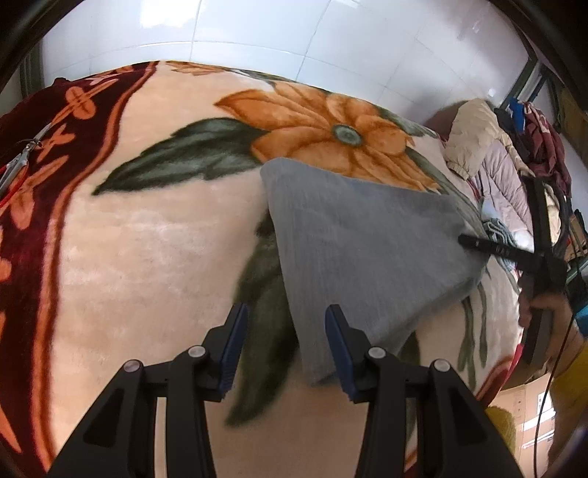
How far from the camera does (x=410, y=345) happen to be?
178mm

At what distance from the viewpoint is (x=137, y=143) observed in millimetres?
243

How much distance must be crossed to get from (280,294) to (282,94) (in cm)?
42.7

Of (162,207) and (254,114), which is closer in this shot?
(162,207)

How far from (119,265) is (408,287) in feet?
0.820

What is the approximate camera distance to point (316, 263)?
0.172 metres

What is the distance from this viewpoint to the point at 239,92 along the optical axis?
1.169ft

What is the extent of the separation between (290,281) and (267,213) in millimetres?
82

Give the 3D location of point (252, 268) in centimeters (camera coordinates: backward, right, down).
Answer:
(-18.0, -2.6, 1.3)

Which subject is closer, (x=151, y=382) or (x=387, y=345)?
(x=151, y=382)

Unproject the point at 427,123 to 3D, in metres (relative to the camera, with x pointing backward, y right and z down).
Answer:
(-0.744, 0.641, -0.574)

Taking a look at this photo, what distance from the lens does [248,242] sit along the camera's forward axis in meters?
0.193

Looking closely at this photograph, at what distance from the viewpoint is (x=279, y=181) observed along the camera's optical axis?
0.693 feet

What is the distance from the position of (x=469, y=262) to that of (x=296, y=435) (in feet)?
0.947

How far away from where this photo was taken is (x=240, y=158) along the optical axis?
0.273 m

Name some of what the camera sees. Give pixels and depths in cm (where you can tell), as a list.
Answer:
- grey pants (349,250): 18.8 cm
- flowered blanket (154,235): 17.2 cm
- white tiled wall (257,33)

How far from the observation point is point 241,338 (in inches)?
3.88

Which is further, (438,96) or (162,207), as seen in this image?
(438,96)
